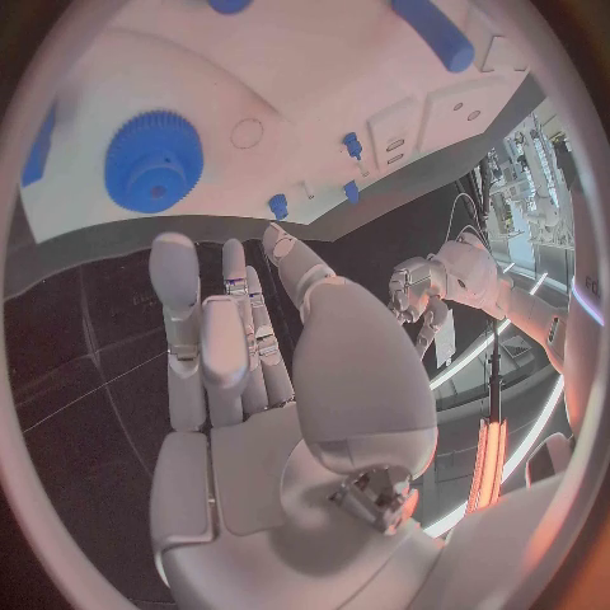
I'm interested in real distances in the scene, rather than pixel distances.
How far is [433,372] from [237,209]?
57.89 inches

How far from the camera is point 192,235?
0.606ft

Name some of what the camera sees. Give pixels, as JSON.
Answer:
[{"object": "gear", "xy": [153, 160]}]

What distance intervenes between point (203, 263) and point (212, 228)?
49.8 cm

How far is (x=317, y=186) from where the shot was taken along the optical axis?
21.3 centimetres

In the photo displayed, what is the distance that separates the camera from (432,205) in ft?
1.827

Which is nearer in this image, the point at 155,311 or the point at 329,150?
the point at 329,150

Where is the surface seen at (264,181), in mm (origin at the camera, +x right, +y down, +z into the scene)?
(-35, -100, 154)

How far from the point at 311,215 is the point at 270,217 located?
109 millimetres

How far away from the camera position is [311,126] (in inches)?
4.27

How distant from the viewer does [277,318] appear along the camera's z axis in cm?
87.3

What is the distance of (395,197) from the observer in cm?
42.1

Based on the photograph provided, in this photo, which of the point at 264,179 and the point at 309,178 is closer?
the point at 264,179

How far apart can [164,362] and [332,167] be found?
0.711 meters

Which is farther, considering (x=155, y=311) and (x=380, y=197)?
(x=155, y=311)

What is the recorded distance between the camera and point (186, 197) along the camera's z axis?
4.58 inches

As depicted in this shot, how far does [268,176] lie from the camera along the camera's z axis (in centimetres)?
14.9

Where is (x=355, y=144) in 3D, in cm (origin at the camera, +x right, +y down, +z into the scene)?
(5.3, -12.3, 13.2)
